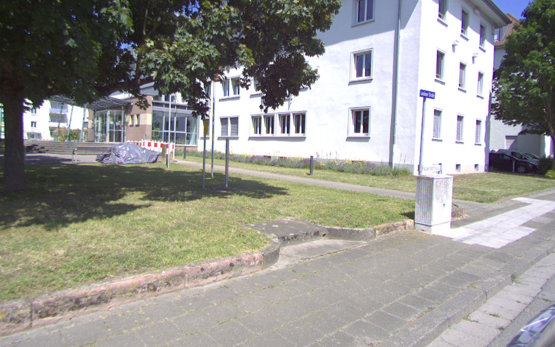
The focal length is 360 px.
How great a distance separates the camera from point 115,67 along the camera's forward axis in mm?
8709

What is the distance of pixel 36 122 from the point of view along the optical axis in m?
70.4

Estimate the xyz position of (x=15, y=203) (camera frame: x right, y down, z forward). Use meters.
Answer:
(-5.21, 0.58, 6.69)

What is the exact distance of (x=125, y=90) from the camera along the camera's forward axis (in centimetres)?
921

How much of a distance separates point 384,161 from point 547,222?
10.5m

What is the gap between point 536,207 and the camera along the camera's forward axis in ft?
34.4

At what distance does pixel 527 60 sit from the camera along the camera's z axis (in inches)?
905

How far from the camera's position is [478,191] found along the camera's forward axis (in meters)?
12.4

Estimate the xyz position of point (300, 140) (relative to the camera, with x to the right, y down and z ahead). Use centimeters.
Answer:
(145, -205, 2282)

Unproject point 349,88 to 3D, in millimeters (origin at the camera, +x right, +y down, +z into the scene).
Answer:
(4005, -4633, 20204)

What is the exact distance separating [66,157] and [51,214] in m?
16.3

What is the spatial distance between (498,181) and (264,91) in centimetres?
1294

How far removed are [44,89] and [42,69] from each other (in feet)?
1.10

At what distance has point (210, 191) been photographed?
9.14 meters

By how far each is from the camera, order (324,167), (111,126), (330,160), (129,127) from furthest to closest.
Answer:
(111,126) → (129,127) → (330,160) → (324,167)

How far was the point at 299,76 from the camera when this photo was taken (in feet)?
25.9

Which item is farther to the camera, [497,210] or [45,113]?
[45,113]

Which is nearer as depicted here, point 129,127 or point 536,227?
point 536,227

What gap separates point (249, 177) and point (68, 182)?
6.38 meters

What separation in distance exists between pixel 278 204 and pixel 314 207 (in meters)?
0.73

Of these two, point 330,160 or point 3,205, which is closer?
point 3,205

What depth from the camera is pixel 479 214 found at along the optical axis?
8.83 metres

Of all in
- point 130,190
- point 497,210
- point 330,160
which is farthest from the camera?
point 330,160
